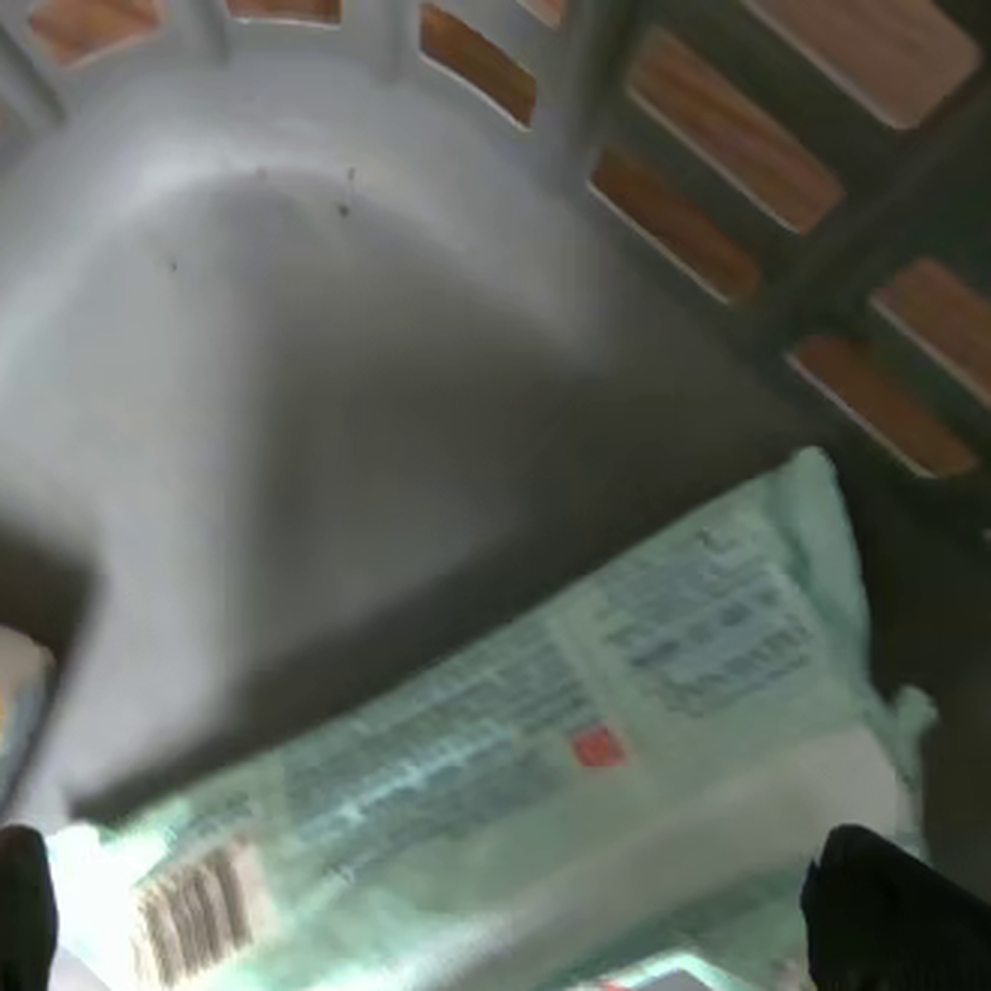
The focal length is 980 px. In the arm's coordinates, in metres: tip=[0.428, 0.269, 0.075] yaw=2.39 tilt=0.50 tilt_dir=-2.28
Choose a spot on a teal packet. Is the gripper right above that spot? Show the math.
Teal packet: at (372, 893)
Where the gripper would land: (417, 829)
Gap right in the picture ≈ -0.005 m
Gap up in the picture ≈ -0.008 m
Picture right, in the arm's axes = (cos(yaw), sin(yaw)) = (cos(2.39), sin(2.39)) = (-0.731, 0.683)
Picture up, in the arm's axes = (-sin(yaw), cos(yaw)) = (-0.683, -0.731)
Move = gap right × picture right + gap up × picture up = -0.005 × (-0.731, 0.683) + (-0.008) × (-0.683, -0.731) = (0.009, 0.002) m
New position = tip + move = (0.428, 0.269) + (0.009, 0.002) = (0.437, 0.271) m
Distance to move = √(0.009² + 0.002²) = 0.009 m
Lined up (within 0.02 m)? 0.009 < 0.02, so yes
